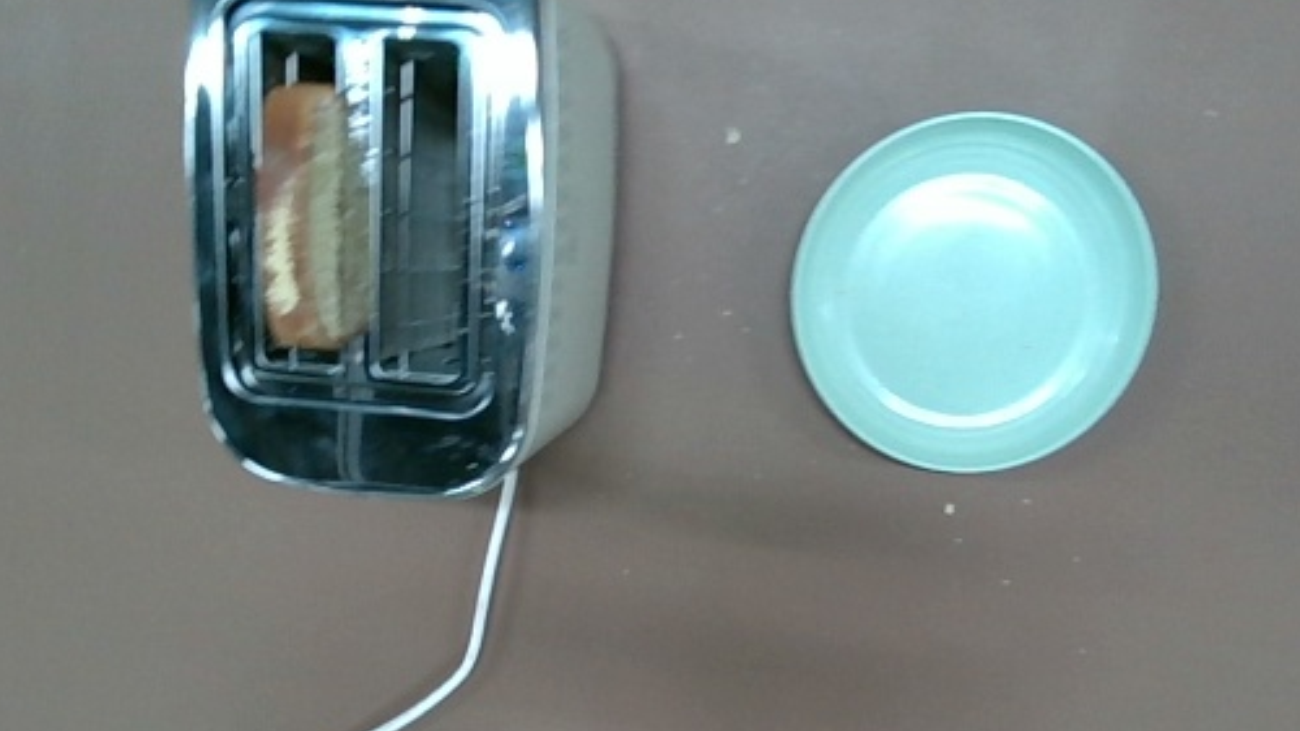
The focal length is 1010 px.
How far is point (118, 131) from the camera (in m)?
0.603
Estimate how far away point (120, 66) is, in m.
0.595
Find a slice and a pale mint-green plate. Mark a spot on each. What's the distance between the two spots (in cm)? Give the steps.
Slice: pixel (313, 214), depth ~ 38.7 cm
Pale mint-green plate: pixel (978, 271), depth ~ 57.2 cm
Difference across the image ~ 30.8 cm
Depth difference = 57.2 - 38.7 = 18.5 cm
Straight-line distance = sqrt(difference across the image**2 + depth difference**2) = sqrt(30.8**2 + 18.5**2) = 35.9 cm
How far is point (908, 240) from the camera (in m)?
0.571
